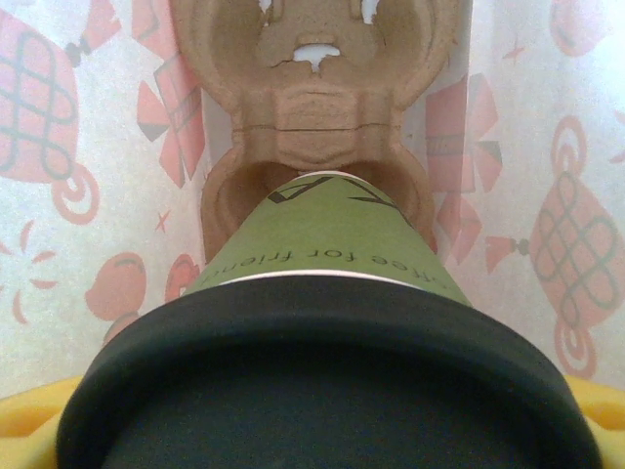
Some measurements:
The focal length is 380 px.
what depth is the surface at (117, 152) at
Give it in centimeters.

The camera is 12.5 cm from the surface at (117, 152).

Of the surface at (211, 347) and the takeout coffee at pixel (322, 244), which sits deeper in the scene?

It's the takeout coffee at pixel (322, 244).

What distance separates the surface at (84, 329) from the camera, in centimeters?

The surface at (84, 329) sits about 10.6 cm away.

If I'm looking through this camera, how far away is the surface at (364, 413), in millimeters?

Looks like 47 mm.

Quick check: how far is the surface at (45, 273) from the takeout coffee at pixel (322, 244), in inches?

Close to 2.9 in.

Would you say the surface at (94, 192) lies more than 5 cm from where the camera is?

yes

